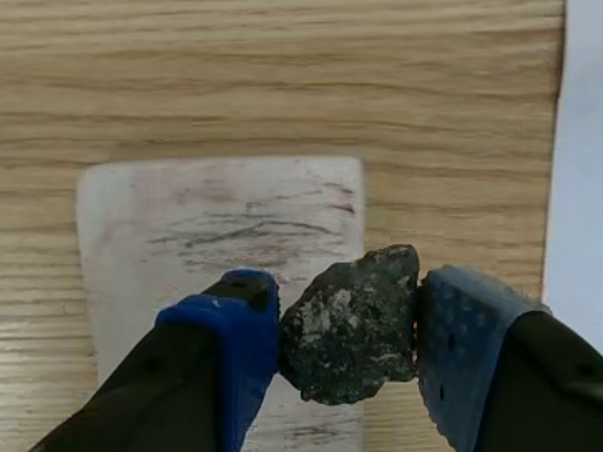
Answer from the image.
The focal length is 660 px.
More than 5 cm wide: is that true of the rough dark grey mineral?
nope
